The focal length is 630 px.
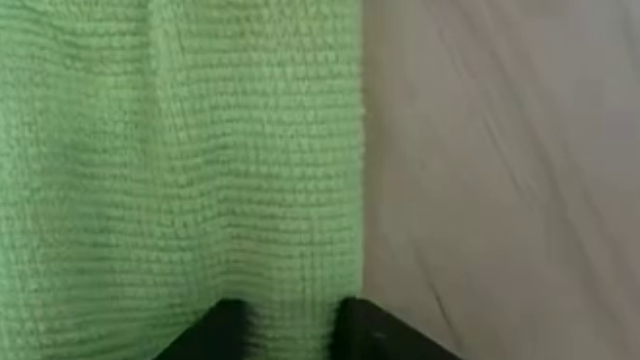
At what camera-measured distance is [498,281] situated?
10.5 cm

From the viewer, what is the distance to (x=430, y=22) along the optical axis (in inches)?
4.22

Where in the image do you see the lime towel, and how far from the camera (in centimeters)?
(96, 113), 10.6 centimeters

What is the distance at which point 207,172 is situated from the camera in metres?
0.11

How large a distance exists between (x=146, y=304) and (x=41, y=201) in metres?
0.03

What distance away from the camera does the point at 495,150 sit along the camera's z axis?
0.10m

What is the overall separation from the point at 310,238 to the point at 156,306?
0.099 ft

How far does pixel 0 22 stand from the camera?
10.1 cm

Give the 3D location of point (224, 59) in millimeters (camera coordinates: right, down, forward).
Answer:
(-16, -20, 104)

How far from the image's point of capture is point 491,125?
4.15 inches

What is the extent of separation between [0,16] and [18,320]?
51mm

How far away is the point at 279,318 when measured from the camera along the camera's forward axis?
0.343ft

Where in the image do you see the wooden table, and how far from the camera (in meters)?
(621, 152), 0.102 meters

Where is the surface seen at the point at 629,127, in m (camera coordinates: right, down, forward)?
(0.046, -0.008, 0.102)

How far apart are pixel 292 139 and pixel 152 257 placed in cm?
3.2

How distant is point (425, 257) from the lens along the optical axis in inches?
4.21
